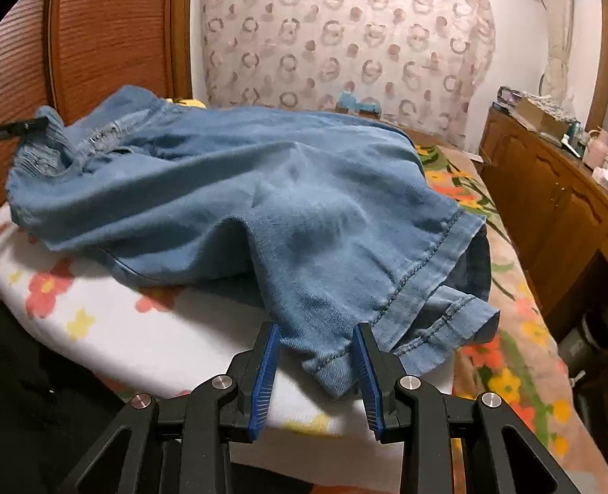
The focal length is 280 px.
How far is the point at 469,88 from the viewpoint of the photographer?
1.569 m

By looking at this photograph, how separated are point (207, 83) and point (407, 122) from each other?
66.46 inches

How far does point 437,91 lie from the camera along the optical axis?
1676 millimetres

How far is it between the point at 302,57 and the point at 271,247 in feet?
7.129

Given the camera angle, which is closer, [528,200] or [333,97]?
[528,200]

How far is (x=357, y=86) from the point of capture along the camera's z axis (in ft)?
5.985

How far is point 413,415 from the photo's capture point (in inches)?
2.38

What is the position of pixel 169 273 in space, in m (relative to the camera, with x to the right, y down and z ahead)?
(-0.077, 0.014, 0.145)

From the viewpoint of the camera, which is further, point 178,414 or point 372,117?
point 372,117

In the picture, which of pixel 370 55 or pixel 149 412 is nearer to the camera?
pixel 149 412

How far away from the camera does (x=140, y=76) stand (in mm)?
938

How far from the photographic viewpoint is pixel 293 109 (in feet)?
6.671

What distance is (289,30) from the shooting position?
1618 millimetres

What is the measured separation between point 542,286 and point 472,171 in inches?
26.39

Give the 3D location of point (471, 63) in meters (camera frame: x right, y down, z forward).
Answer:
(1.215, -1.395, 1.438)

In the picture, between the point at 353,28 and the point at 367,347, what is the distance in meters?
2.205

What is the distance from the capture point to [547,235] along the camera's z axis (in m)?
0.974
